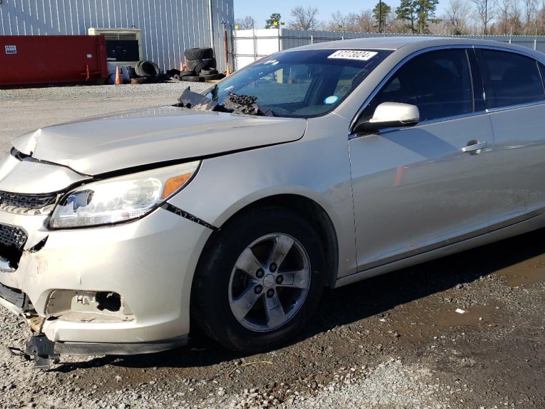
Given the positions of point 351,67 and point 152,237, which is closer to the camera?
point 152,237

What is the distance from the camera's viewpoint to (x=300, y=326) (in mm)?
3617

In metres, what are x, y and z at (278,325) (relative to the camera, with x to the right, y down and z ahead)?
(0.03, 0.64, 3.52)

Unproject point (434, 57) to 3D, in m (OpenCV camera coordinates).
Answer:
(1.08, -0.98, 4.29)

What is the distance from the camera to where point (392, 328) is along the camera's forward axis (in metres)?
3.78

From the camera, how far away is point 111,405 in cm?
305

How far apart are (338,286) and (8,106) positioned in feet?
55.0

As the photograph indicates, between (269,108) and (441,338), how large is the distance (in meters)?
1.71

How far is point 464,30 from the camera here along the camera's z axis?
7263 centimetres

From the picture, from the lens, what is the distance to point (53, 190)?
10.3 ft

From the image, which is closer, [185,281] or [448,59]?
[185,281]

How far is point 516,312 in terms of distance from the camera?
3.99m

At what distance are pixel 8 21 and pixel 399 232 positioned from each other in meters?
27.8

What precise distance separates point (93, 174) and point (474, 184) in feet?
7.94

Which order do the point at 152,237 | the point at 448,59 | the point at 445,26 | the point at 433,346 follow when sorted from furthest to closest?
the point at 445,26
the point at 448,59
the point at 433,346
the point at 152,237

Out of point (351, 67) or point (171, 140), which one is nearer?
point (171, 140)

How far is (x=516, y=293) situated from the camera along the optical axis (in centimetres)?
429

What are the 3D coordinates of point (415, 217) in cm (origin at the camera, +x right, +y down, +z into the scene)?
(87, 8, 395)

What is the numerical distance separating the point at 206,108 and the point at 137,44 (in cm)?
2777

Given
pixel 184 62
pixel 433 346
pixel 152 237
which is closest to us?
pixel 152 237

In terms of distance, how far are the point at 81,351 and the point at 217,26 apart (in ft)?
106

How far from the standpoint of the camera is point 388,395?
121 inches

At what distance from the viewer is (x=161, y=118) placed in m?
3.83
